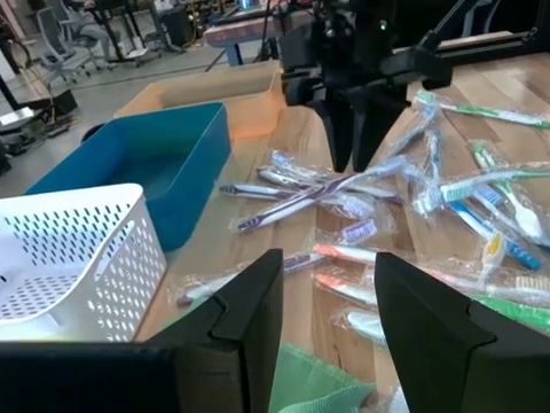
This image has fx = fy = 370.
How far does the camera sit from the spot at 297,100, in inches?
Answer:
15.8 in
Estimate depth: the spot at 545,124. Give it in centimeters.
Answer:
42.8 cm
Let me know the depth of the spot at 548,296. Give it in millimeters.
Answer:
237 mm
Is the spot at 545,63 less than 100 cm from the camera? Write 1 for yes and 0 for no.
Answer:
1
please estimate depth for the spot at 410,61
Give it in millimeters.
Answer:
279 mm
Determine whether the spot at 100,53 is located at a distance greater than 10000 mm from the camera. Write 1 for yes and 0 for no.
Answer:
0
